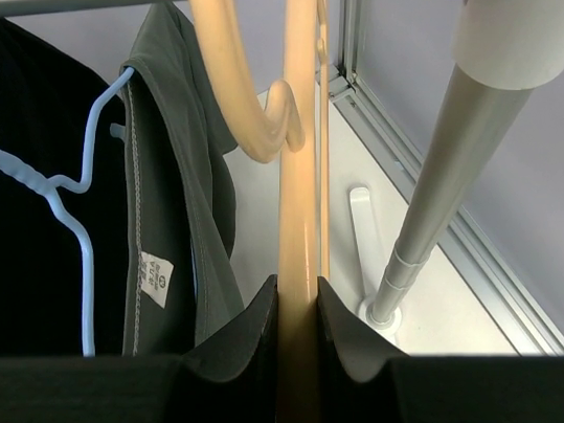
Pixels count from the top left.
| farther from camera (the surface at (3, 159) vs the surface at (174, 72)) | The surface at (174, 72) |
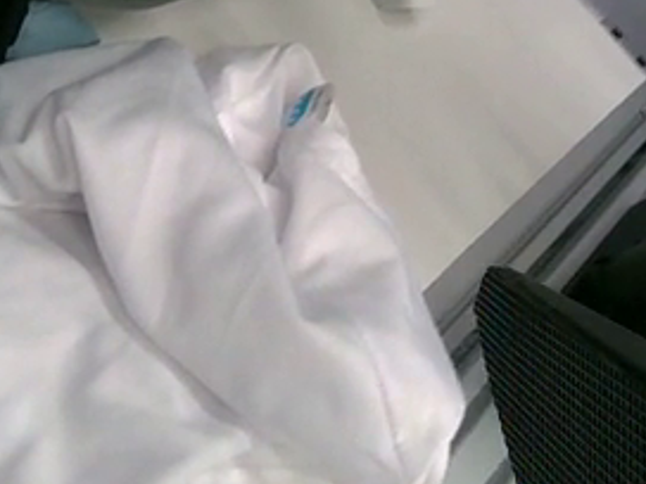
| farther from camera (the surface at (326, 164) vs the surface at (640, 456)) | The surface at (326, 164) |
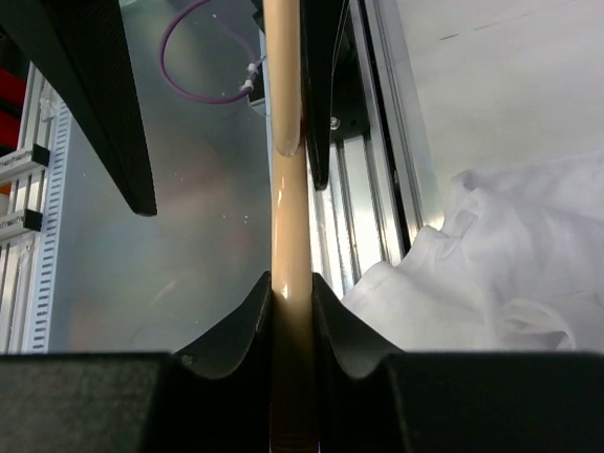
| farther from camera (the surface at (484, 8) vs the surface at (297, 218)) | The surface at (484, 8) |
